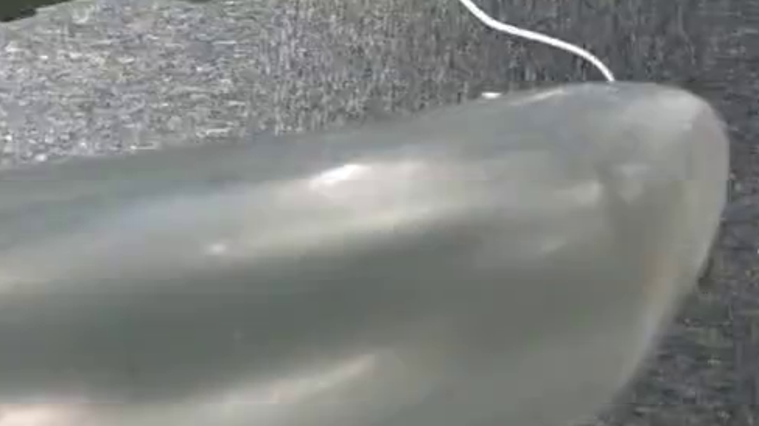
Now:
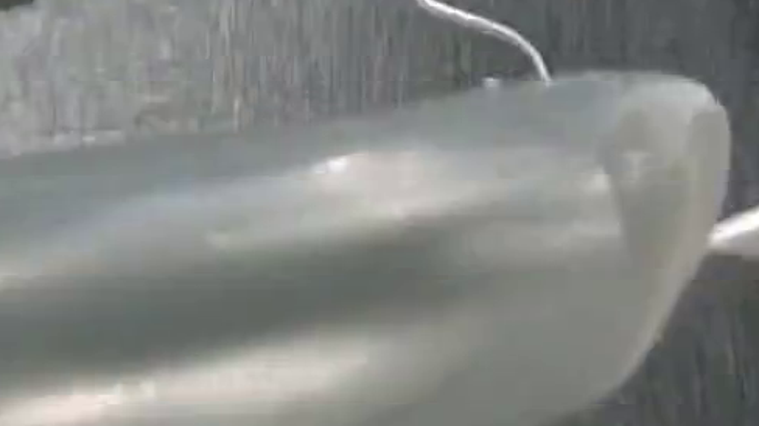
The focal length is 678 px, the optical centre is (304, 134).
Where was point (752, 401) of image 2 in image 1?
out of view
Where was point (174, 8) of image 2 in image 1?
[235, 37]
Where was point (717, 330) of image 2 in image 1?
out of view
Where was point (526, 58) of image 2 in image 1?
[596, 73]
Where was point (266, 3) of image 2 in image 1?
[326, 29]
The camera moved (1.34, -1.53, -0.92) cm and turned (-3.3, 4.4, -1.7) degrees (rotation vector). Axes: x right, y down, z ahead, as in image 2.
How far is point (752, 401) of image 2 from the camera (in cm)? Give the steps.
In image 1: out of view, so can't triangulate
Depth by eye ≈ 65.8 cm
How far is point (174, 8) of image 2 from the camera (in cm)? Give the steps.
In image 1: (235, 37)
Lens distortion: small
Without the rotation = (235, 37) rotated by (3.3, -4.4, 1.7) degrees = (184, -7)
Disparity in y = -7 − 8 = -15 px
Pixels from centre = -7 − 134 = -141 px
Depth = (focal length × move down − pixels from centre × move ahead) / disparity = (678 × (-1.53) − (-141) × (-0.92)) / (-15) = (-1037.34 − 129.72) / (-15) = -1167.06 / (-15) = 77.8 cm
